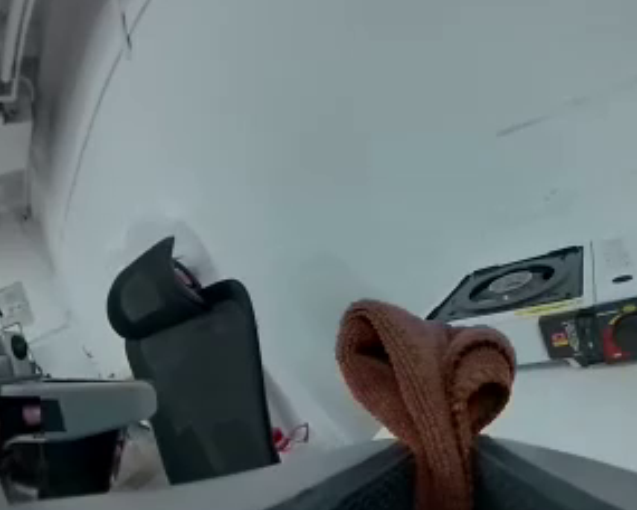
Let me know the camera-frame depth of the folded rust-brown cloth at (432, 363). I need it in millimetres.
96
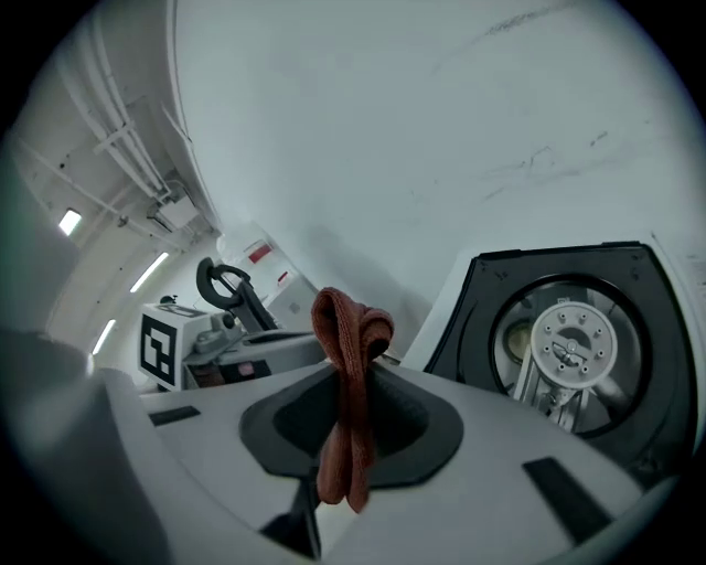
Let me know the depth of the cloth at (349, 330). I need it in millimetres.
97
